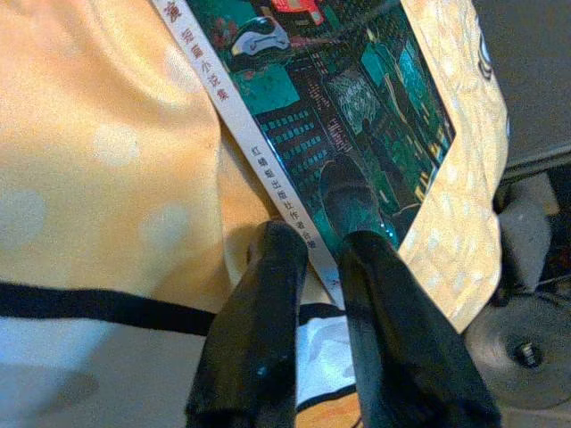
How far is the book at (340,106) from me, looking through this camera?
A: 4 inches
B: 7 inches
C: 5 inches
C
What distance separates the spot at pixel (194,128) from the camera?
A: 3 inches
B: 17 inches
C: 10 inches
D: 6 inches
A
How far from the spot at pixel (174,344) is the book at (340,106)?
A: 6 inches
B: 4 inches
B
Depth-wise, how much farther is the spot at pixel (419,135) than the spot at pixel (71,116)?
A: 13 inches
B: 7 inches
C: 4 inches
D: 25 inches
C
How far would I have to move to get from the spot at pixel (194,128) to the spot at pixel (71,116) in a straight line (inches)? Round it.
1 inch
